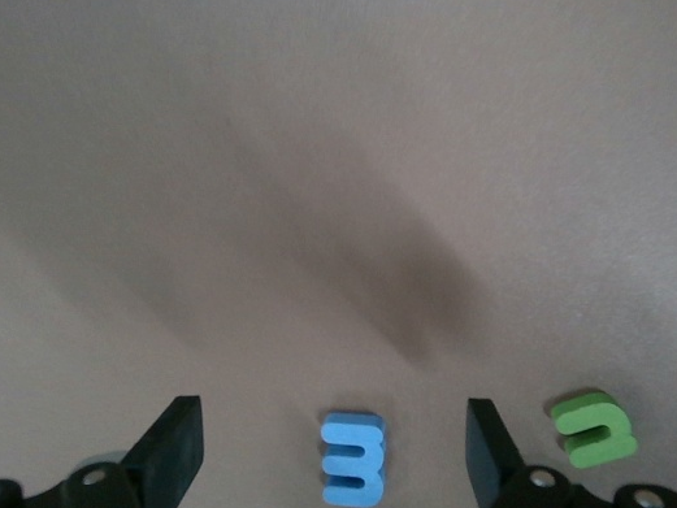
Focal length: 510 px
Question: Distance of the blue foam e-like letter seen at (355, 457) from the lens?
Answer: It's about 19.3cm away.

Question: What depth would a depth sensor at the camera report for the surface at (413, 450)?
Answer: About 19.8cm from the camera.

Question: Find which of the surface at (40, 242) and the surface at (625, 278) lies farther from the camera.
Answer: I'd go with the surface at (40, 242).

Question: How far is the surface at (173, 17) from where the picture was taken?
Answer: I'd say 17.8cm.

Question: What's the camera's distance to the surface at (477, 457)?
Answer: Roughly 13.6cm from the viewpoint.

Question: How far back from the lens is the surface at (569, 363)?
Answer: I'd estimate 17.9cm.

Question: For this image, determine the depth of the surface at (649, 292).
Answer: The surface at (649, 292) sits about 16.9cm away.

